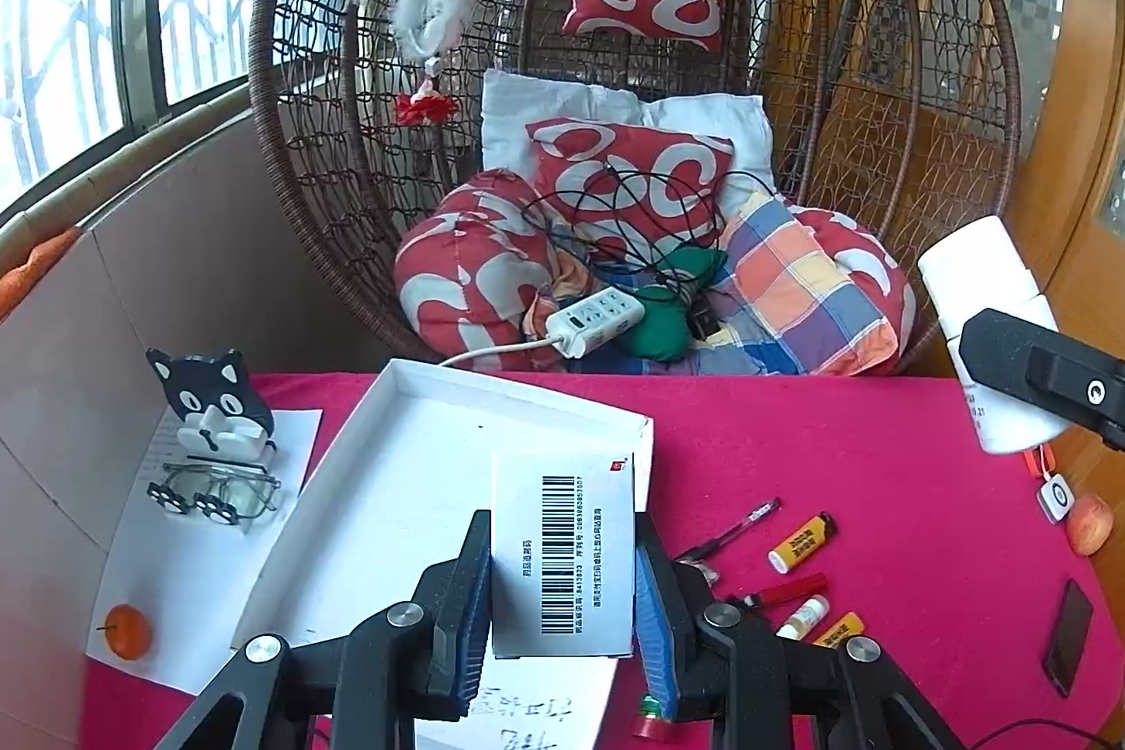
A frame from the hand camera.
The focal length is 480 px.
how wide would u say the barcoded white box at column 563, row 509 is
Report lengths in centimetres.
about 3.1 cm
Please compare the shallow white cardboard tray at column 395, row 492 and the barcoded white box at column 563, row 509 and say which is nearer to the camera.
the barcoded white box
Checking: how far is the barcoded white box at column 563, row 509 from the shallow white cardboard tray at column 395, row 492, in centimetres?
about 31.8 cm
